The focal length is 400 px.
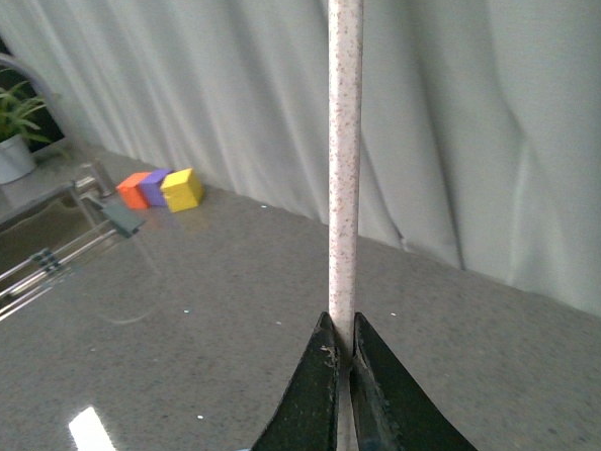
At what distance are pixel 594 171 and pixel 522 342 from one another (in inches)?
6.46

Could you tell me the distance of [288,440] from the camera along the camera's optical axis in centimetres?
6.0

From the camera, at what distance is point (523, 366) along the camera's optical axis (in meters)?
0.36

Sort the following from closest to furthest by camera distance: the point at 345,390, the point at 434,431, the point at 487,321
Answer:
1. the point at 434,431
2. the point at 345,390
3. the point at 487,321

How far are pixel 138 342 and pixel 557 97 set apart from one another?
0.54 metres

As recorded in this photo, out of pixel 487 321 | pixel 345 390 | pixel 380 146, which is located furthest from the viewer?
pixel 380 146

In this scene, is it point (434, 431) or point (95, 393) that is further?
point (95, 393)

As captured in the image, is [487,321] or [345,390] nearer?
[345,390]

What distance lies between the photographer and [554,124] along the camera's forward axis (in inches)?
12.64

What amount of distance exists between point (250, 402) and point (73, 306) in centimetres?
42.2

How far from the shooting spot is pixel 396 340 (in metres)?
0.42

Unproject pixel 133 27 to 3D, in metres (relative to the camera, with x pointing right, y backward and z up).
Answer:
(-0.303, -0.729, 0.358)

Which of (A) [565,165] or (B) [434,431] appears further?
(A) [565,165]

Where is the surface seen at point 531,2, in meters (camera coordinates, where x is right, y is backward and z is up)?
(0.158, -0.278, 0.153)

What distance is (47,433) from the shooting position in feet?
1.50

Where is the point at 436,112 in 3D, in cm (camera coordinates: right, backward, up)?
(14.2, -42.3, 11.8)

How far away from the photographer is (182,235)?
75.3 cm

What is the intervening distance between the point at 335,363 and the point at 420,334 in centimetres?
37.1

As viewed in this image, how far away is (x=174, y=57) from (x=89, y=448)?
1.948 feet

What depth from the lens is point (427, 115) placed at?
0.42 meters

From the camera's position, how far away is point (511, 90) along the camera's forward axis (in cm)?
33.9

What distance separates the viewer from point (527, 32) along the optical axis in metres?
0.29

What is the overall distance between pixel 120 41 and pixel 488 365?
0.85 meters
